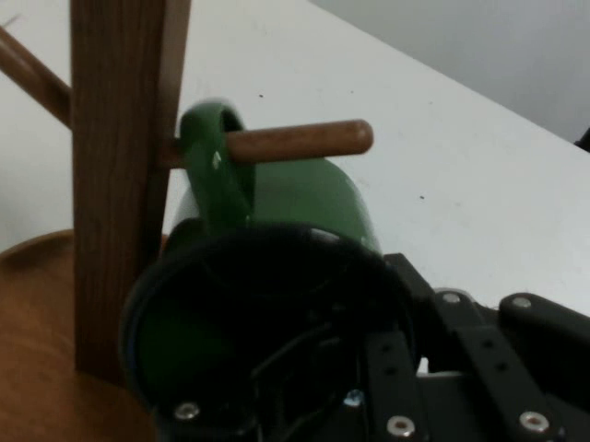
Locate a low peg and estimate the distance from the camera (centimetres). (296, 144), 15 cm
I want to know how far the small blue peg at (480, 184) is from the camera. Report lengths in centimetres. Not found.
